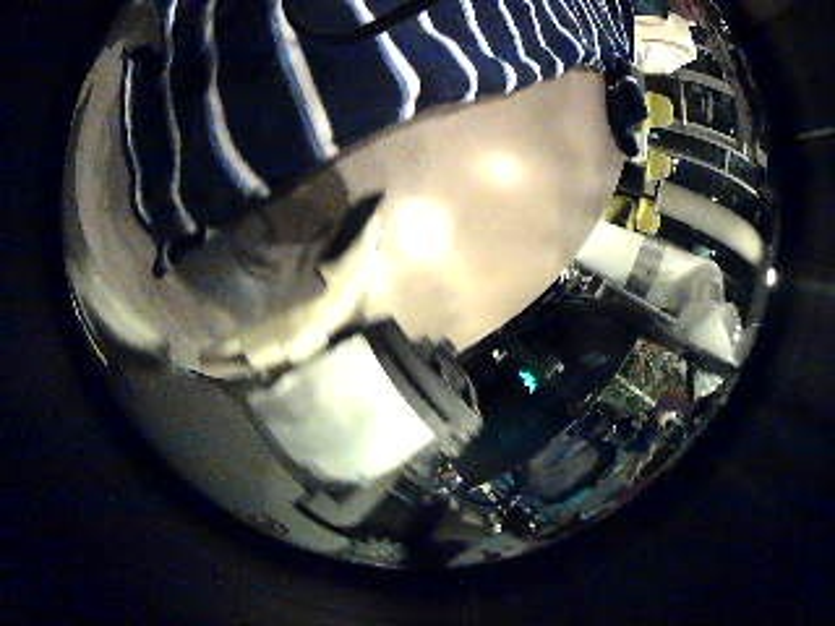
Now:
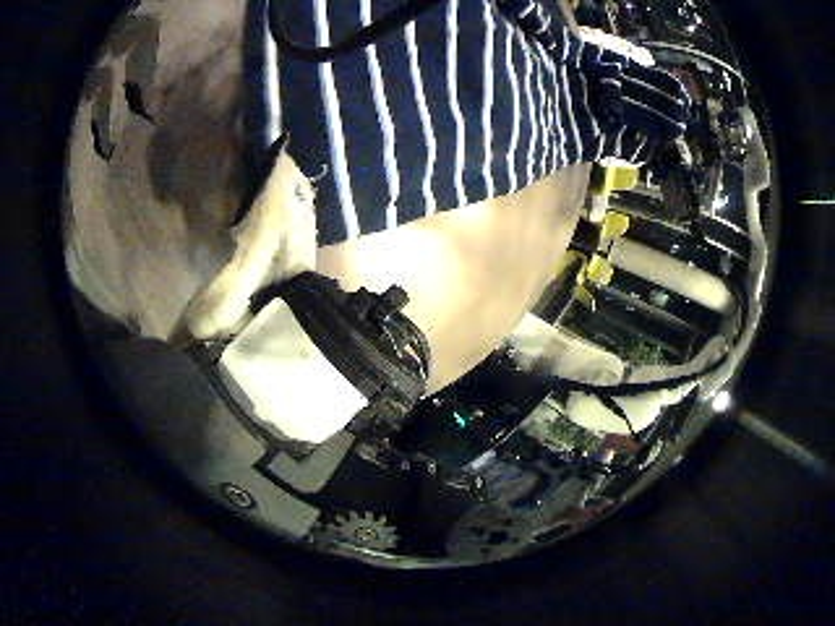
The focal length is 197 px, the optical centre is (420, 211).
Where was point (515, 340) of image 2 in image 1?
[593, 257]
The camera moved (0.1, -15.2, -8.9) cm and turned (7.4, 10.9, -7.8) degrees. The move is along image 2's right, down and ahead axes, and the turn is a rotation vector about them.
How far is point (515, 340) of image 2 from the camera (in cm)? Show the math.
Same point in image 1: (593, 257)
Lens distortion: too large to triangulate
Depth by eye ≈ 38.0 cm
